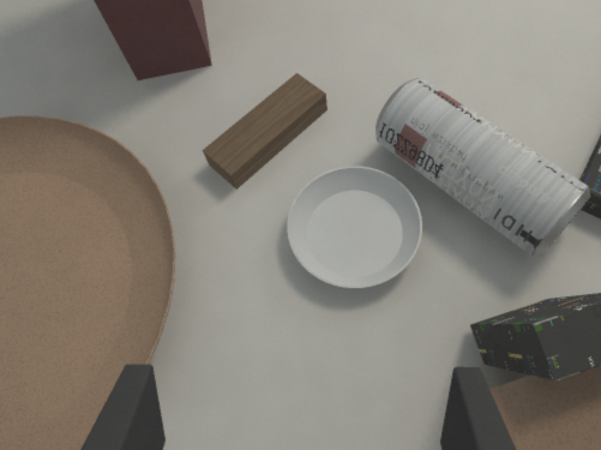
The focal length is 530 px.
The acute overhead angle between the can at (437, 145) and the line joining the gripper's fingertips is 44 deg.
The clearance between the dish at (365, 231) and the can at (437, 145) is 1.3 cm.
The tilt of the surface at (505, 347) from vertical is 0 deg.
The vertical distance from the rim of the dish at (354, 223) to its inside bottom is 1.3 cm.
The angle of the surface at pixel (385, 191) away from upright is 43 deg.
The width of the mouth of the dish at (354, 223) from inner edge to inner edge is 8.4 cm.
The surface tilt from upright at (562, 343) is 74 deg.
